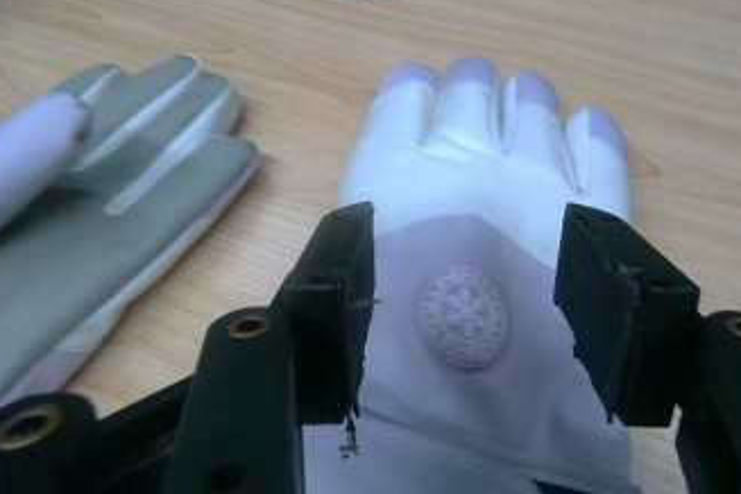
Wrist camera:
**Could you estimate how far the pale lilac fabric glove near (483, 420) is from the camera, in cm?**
About 11 cm.

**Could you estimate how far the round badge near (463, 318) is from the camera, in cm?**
About 12 cm.

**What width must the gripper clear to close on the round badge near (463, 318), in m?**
About 0.02 m.

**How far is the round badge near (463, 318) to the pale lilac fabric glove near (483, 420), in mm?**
About 25 mm.

